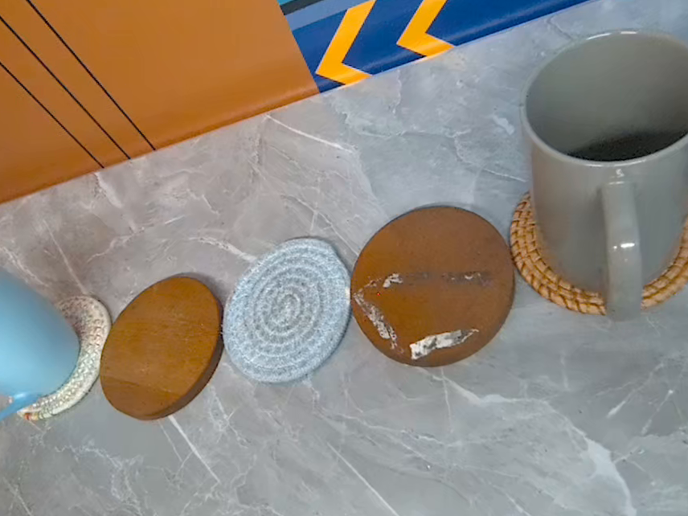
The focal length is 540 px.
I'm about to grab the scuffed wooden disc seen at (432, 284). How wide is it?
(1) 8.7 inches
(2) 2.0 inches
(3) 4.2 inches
3
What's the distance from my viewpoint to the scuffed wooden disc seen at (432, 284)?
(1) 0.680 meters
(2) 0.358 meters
2
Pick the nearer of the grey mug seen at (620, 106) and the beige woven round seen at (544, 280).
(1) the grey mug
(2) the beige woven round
1
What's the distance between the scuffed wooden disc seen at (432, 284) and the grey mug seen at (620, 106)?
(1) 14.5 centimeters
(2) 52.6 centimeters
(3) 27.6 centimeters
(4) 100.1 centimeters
1
